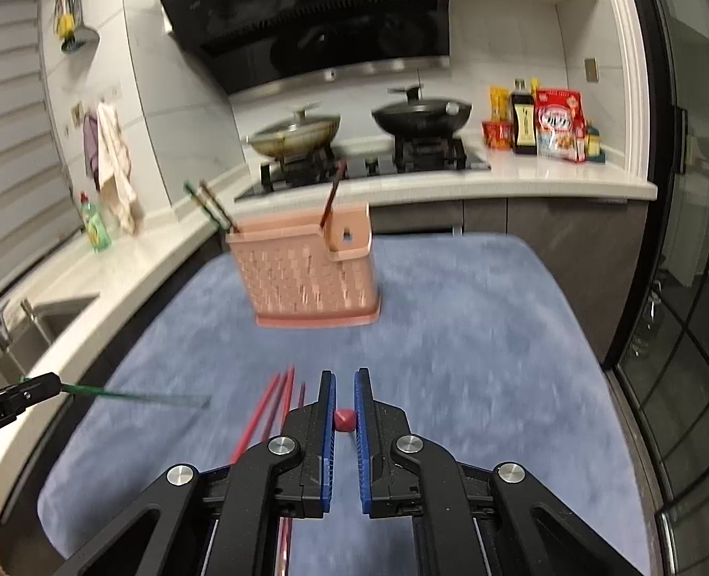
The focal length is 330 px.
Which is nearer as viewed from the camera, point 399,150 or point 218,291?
point 218,291

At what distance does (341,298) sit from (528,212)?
24.13 inches

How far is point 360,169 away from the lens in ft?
3.19

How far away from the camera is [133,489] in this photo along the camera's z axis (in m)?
0.25

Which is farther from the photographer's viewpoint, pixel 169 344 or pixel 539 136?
pixel 539 136

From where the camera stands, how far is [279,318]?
462mm

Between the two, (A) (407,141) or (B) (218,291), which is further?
(A) (407,141)

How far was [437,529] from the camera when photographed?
0.152 feet

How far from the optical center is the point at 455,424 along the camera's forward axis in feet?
0.95

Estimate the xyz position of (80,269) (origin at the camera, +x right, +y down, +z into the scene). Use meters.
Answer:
(-0.878, -0.072, 0.784)

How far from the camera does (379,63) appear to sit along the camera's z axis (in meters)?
1.01

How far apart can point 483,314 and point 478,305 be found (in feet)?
0.06

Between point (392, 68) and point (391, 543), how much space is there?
4.360 ft

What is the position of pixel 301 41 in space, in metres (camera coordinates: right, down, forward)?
(-0.180, -0.883, 0.916)

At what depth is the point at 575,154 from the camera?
2.701ft

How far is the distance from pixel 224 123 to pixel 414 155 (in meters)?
0.78

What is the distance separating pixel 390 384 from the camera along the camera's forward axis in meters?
0.35

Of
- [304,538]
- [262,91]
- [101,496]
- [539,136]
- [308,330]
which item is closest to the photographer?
[304,538]

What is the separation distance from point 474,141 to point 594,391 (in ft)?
3.76

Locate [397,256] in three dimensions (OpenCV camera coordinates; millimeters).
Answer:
(78, -57, 589)

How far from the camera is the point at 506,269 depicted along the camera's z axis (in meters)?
0.50

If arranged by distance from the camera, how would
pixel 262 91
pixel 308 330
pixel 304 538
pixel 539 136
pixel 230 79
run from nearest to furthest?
pixel 304 538, pixel 308 330, pixel 539 136, pixel 230 79, pixel 262 91

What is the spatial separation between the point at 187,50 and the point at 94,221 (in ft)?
2.27
